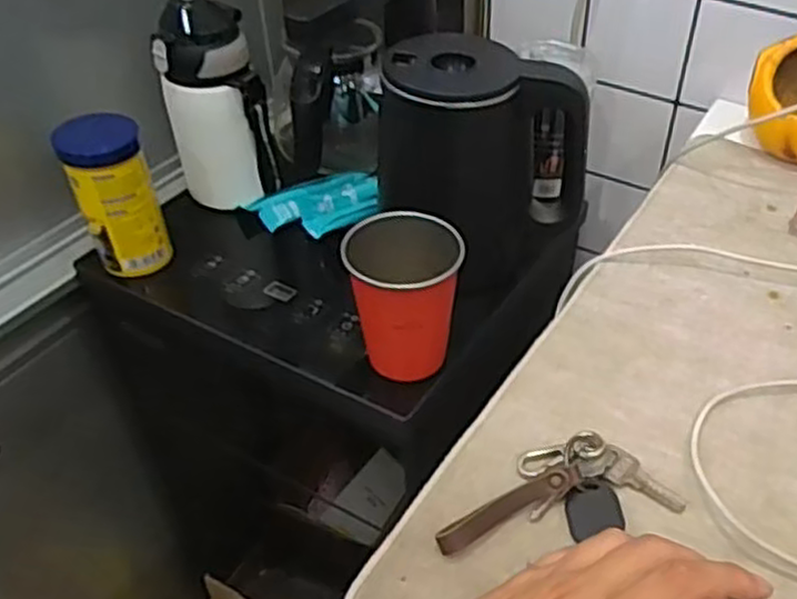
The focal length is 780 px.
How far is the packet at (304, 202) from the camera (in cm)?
69.4
